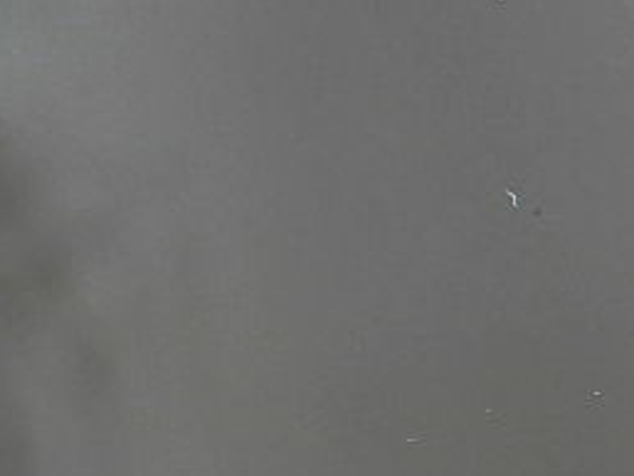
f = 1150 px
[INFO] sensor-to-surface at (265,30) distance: 0.492 m
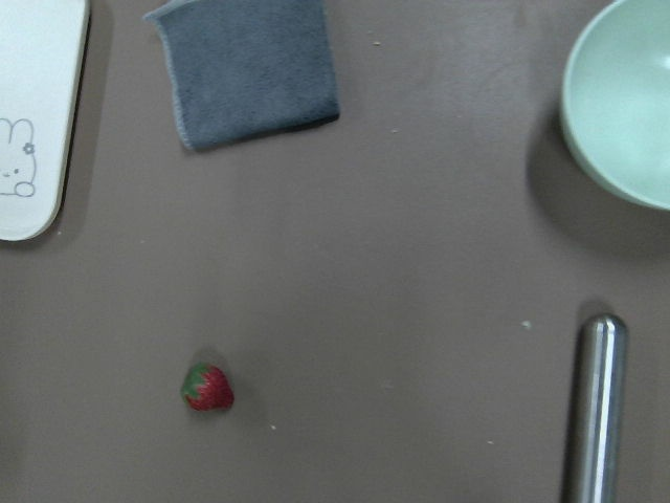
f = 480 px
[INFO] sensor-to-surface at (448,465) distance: 0.325 m
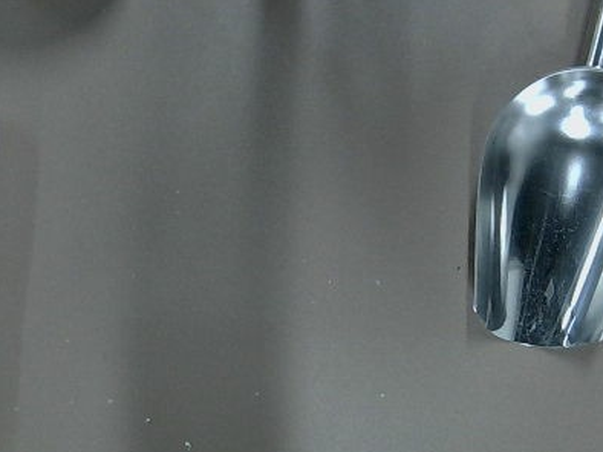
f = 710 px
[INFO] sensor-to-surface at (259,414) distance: 0.395 m
